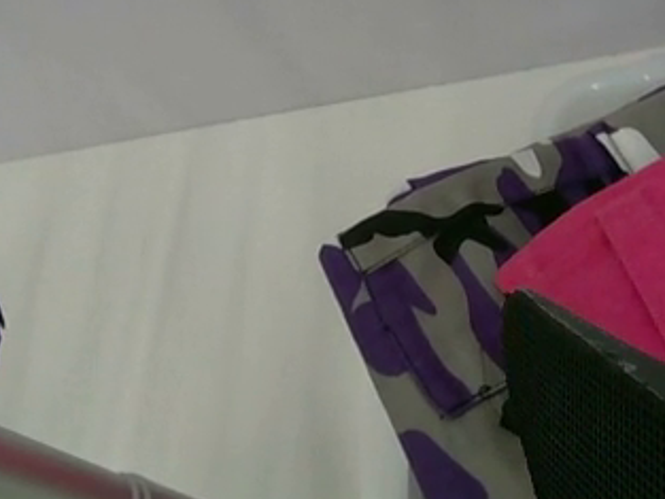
the spot at pixel [215, 342] distance from viewpoint: 0.597 m
depth of the spot at pixel [428, 196]: 0.394 m
the spot at pixel [277, 228] depth beyond the spot at pixel [466, 253]: 0.239 m
the spot at pixel [549, 196] distance from lens: 0.413 m
sensor-to-spot at pixel [28, 58] distance: 0.635 m
